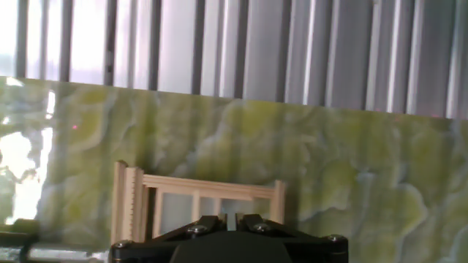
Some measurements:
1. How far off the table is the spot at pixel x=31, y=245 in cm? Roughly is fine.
About 2cm
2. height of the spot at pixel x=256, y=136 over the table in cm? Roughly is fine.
About 0cm
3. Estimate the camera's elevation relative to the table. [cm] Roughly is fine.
About 31cm
